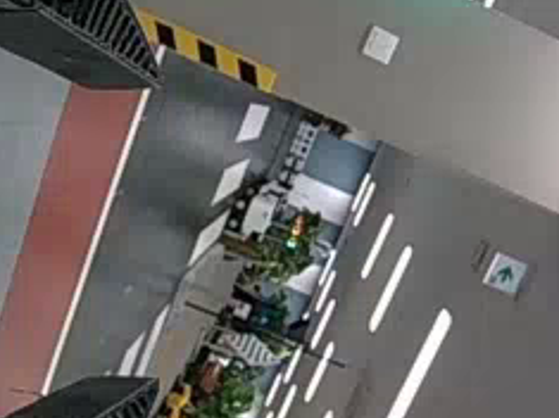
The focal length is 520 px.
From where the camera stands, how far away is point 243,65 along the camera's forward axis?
2255 mm

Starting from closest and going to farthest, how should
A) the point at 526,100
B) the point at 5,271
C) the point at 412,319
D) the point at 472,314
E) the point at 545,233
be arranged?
1. the point at 526,100
2. the point at 5,271
3. the point at 545,233
4. the point at 472,314
5. the point at 412,319

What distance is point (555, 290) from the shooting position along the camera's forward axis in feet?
9.27

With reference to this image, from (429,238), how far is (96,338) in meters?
3.74

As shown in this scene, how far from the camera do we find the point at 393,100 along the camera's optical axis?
220.2 cm

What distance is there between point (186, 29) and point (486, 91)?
4.265ft

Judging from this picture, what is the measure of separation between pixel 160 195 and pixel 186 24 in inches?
98.82

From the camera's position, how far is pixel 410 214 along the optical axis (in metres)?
7.59

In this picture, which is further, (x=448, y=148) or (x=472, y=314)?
(x=472, y=314)

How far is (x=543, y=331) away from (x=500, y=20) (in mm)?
1751

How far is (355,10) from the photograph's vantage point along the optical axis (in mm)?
2169

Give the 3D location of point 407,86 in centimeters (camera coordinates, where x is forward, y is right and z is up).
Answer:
(218.7, 55.6, 52.8)

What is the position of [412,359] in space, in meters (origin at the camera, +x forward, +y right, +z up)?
(4.783, 1.287, -1.460)

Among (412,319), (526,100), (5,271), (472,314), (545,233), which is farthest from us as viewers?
(412,319)

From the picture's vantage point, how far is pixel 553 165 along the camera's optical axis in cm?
216.1

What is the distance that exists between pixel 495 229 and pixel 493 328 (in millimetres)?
1043

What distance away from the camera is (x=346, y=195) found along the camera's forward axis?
13712 millimetres

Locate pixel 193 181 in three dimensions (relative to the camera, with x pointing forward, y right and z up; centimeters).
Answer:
(560.1, -87.4, 28.2)

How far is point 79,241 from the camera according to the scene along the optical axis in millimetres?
3370

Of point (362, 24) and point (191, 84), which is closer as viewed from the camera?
point (362, 24)

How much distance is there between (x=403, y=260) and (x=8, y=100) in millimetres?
5518

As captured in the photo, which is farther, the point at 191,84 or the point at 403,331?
the point at 403,331

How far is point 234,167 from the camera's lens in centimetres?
764.5
